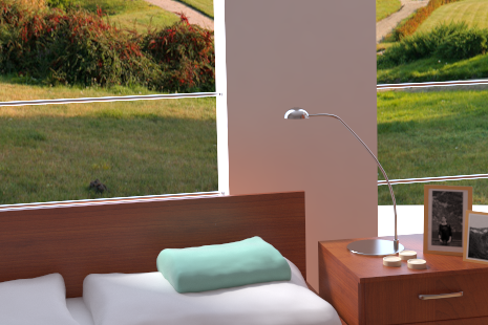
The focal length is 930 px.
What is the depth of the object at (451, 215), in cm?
259.7
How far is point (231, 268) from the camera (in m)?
2.510
